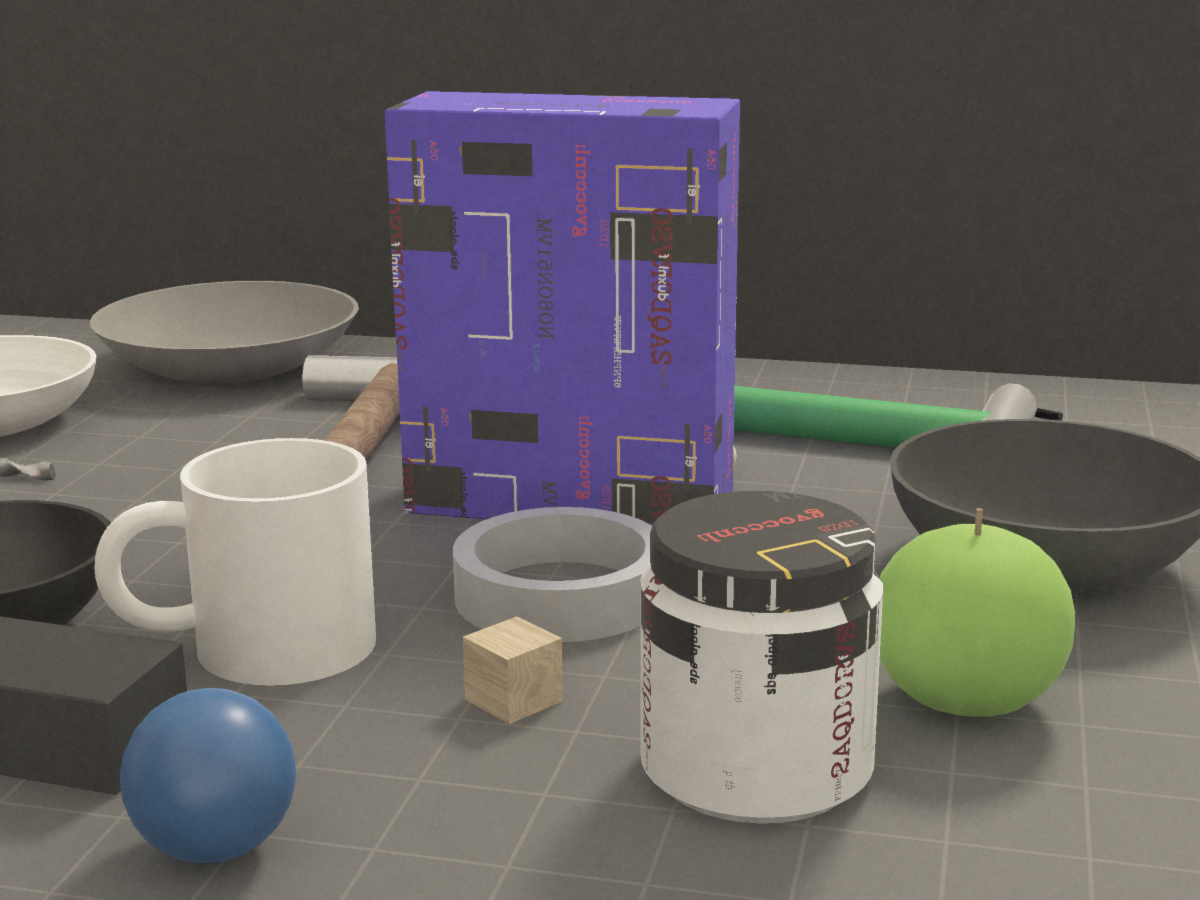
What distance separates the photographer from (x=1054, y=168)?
50.48 inches

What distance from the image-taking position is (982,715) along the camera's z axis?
64.9 centimetres

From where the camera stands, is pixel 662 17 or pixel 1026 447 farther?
pixel 662 17

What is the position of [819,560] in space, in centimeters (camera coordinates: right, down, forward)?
(7.2, 3.6, 56.9)

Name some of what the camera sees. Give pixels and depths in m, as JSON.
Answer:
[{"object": "jar", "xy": [760, 655], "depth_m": 0.565}]

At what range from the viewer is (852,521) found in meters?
0.601

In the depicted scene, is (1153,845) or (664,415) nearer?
(1153,845)

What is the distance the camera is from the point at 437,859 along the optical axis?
1.883ft

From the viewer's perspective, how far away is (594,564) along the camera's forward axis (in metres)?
0.805

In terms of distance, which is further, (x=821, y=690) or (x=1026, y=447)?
(x=1026, y=447)

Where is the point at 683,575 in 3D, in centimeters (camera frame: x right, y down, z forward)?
(2.8, 4.2, 57.3)

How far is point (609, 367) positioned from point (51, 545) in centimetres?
26.7

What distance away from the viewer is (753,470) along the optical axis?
923mm

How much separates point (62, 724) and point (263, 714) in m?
0.091

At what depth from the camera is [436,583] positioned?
2.580ft

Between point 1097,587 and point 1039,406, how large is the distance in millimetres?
293

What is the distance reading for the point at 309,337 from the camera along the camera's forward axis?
1050mm

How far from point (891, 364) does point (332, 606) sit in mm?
759
